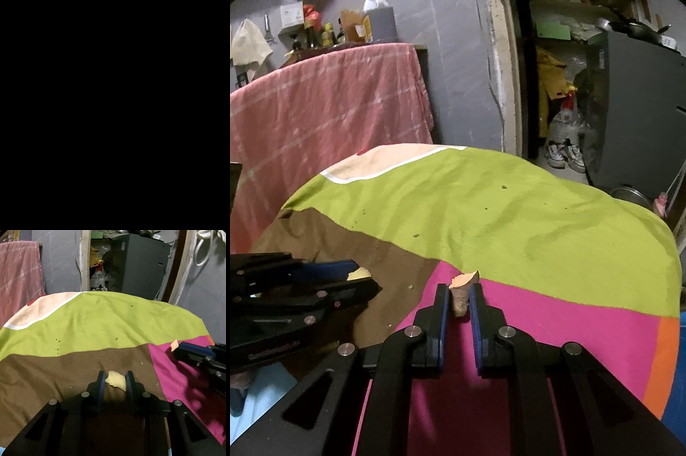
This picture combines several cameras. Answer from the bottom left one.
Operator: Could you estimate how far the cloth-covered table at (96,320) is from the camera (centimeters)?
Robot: about 18 centimeters
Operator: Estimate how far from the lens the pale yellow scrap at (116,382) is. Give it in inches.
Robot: about 4 inches
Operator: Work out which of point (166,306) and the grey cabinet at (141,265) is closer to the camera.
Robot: point (166,306)
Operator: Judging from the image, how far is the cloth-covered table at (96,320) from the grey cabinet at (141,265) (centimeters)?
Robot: about 98 centimeters
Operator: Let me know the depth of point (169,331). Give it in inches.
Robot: about 7 inches
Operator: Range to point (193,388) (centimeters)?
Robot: about 11 centimeters
